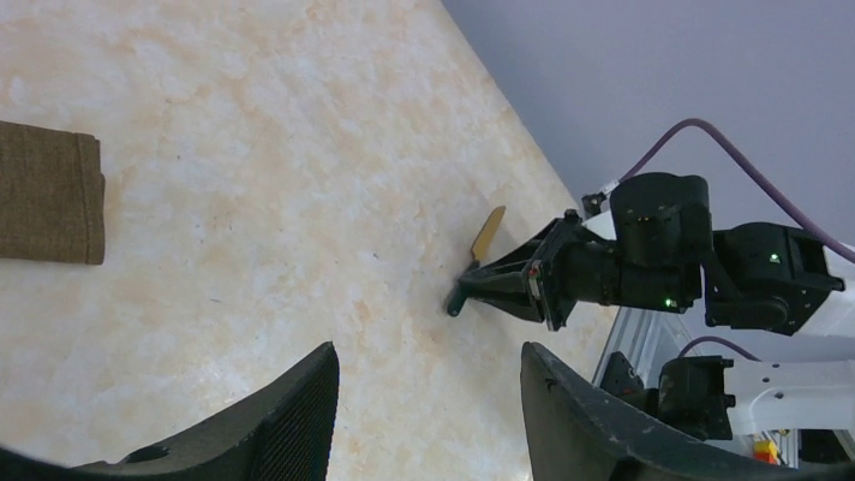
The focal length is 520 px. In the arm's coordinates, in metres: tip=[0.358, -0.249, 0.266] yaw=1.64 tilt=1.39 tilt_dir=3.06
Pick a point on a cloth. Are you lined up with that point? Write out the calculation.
Cloth: pixel (9, 205)
Going straight down, the gripper lands at: (184, 460)
Error right in the image ≈ -0.127 m
Error up in the image ≈ 0.120 m
Image right, in the arm's axes = (cos(yaw), sin(yaw)) = (cos(1.64), sin(1.64)) = (-0.069, 0.998)
Image up, in the arm's axes = (-sin(yaw), cos(yaw)) = (-0.998, -0.069)
Move = error right × image right + error up × image up = -0.127 × (-0.069, 0.998) + 0.120 × (-0.998, -0.069) = (-0.111, -0.135) m
Goal = tip + move = (0.358, -0.249) + (-0.111, -0.135) = (0.247, -0.384) m
Length of the move = √((-0.111)² + (-0.135)²) = 0.175 m
Lined up (within 0.02 m)? 0.175 ≥ 0.02, so no
